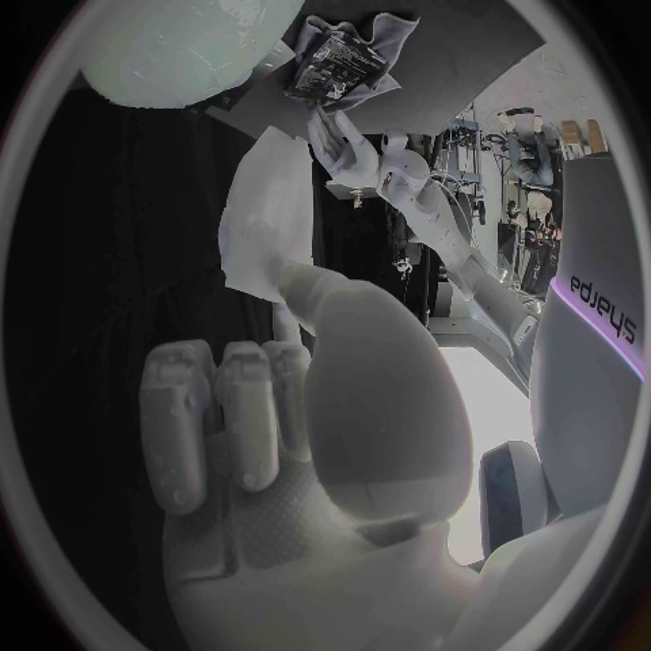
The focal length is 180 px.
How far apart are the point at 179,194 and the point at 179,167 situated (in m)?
0.088

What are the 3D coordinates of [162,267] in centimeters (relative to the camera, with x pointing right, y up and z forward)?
(-52.2, 15.3, 45.5)

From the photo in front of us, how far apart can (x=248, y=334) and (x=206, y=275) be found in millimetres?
378

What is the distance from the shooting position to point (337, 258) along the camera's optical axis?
2.727 m

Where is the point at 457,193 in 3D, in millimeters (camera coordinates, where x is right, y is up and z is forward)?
(1153, 894, 1127)

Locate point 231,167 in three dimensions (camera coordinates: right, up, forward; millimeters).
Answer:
(-454, 644, 730)

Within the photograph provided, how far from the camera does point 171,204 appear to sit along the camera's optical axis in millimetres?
455

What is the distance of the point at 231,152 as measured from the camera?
0.712 m

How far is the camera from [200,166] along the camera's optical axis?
0.546 meters

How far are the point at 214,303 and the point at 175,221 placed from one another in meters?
0.325

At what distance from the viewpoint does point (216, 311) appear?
735 mm

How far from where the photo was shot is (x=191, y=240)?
571 millimetres

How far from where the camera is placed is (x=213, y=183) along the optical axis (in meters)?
0.638

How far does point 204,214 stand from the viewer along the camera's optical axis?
0.612 metres

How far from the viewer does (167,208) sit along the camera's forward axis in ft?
1.449

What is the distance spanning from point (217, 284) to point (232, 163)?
0.519 m
